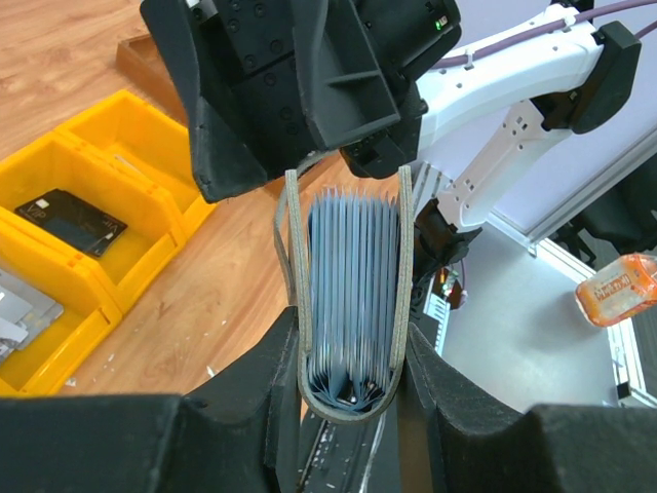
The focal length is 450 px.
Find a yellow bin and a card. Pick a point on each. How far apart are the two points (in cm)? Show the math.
Yellow bin: pixel (53, 164), depth ≈ 49.6 cm
Card: pixel (69, 218), depth ≈ 50.0 cm
Gap in the image plane ≈ 6.2 cm
Depth gap = 50.0 - 49.6 = 0.4 cm
Straight-line distance = sqrt(gap in the image plane^2 + depth gap^2) = sqrt(6.2^2 + 0.4^2) = 6.2 cm
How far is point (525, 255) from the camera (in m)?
0.923
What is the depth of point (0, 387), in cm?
34.3
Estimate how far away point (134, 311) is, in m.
0.488
